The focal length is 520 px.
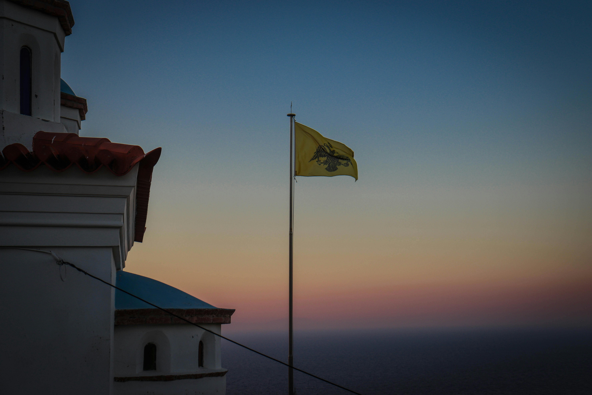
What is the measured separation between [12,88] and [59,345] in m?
4.98

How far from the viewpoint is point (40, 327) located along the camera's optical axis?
7406mm

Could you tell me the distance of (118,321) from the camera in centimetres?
991

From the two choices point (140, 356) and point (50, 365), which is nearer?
point (50, 365)

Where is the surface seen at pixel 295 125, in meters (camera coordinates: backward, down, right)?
(-15.17, -2.08, -0.01)

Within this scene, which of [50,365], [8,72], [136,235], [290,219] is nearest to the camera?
[50,365]

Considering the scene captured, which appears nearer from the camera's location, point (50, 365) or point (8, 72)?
point (50, 365)

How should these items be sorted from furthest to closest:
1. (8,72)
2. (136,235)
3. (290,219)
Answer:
1. (290,219)
2. (136,235)
3. (8,72)

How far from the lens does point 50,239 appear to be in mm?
7574

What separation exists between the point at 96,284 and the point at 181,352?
3.58m

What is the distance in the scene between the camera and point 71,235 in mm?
7656

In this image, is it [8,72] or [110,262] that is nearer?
[110,262]

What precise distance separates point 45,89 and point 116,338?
499 cm

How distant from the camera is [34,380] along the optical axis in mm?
7262

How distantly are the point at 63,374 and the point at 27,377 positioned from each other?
0.46 meters

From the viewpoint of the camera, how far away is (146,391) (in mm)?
10031

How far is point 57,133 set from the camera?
8.22m

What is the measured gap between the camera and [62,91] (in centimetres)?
1496

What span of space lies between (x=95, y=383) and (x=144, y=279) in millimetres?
4764

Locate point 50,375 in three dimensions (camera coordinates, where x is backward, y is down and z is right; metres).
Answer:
(-7.32, 2.50, -3.45)

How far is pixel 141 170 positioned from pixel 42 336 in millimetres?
2896

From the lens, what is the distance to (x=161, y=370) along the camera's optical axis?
10.5m

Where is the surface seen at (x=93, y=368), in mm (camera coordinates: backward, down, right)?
(-7438, 2439, -2888)
